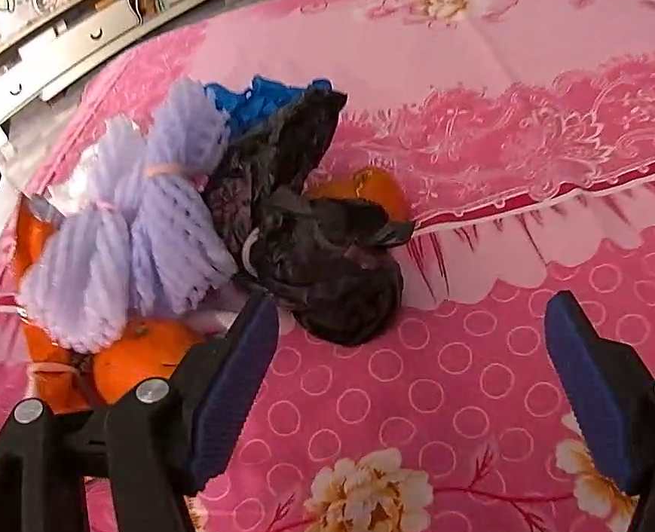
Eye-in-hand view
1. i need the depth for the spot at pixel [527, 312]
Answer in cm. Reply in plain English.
The spot at pixel [527, 312] has a depth from the camera of 18.4 cm.
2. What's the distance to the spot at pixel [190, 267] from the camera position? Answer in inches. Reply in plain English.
From where the picture was taken, the spot at pixel [190, 267] is about 7.7 in away.
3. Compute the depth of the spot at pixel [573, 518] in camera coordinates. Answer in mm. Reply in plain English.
From where the picture was taken, the spot at pixel [573, 518] is about 123 mm away.
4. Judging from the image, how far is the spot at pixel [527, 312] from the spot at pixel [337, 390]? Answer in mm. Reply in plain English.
From the spot at pixel [527, 312] to the spot at pixel [337, 390] it is 86 mm.
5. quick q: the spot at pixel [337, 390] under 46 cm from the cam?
yes
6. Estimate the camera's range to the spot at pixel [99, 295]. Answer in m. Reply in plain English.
The z-distance from the camera to the spot at pixel [99, 295] is 0.175 m.
